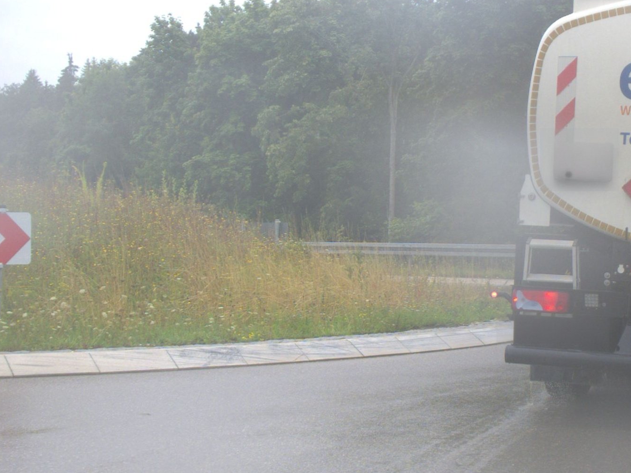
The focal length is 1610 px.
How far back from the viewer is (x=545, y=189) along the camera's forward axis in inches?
439

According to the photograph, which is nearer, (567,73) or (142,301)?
(567,73)

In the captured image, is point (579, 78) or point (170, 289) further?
point (170, 289)

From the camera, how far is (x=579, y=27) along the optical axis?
11.0 meters

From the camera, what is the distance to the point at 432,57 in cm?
1111

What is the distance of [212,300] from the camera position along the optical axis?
15.8m

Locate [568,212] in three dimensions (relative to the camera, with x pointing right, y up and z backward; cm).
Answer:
(173, 16, -1108)

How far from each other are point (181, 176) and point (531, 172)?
540cm

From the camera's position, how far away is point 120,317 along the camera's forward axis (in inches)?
613

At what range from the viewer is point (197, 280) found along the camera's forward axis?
1564 cm

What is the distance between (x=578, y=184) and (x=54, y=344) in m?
6.29

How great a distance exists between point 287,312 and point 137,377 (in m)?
2.75

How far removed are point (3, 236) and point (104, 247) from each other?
3.17 ft

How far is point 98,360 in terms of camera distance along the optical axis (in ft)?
50.9

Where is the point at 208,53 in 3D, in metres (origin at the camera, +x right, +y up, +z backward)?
(-1.03, 1.76, -15.59)

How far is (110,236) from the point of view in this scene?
1558 centimetres

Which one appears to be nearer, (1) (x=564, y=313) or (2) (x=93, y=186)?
(1) (x=564, y=313)

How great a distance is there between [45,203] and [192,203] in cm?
144

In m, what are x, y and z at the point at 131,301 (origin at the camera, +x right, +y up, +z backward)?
(-1.78, -0.63, -15.62)

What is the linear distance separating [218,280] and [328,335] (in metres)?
1.54

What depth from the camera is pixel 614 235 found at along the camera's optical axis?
35.8 ft
